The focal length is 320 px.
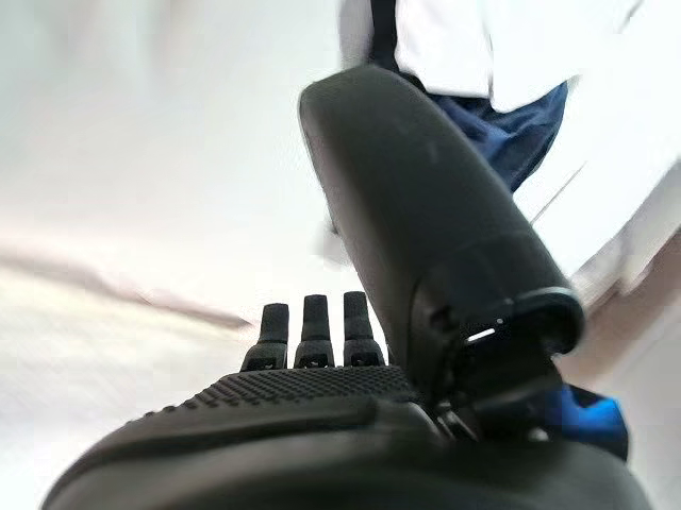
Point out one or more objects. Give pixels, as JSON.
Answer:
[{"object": "white garment", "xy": [501, 43]}, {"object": "blue garment", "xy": [510, 139]}]

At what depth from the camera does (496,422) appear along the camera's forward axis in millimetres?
50
